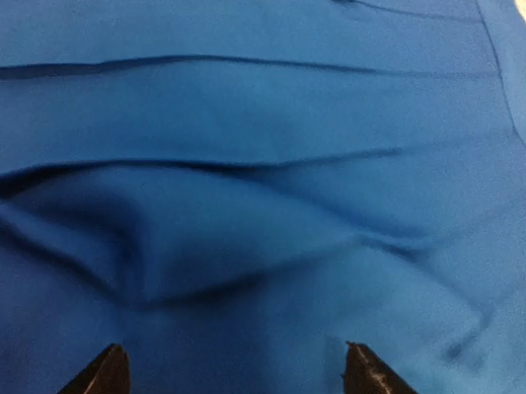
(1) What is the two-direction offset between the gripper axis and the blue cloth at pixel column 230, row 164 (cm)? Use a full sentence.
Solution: Aligning the claw with the blue cloth at pixel column 230, row 164 in gripper coordinates takes 0.3 centimetres to the left and 3.0 centimetres up.
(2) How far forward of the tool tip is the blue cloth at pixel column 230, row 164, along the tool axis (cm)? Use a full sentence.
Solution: The fingertips would draw even with the blue cloth at pixel column 230, row 164 after a forward move of 8.2 centimetres.
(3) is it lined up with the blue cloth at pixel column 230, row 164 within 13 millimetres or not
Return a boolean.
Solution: false
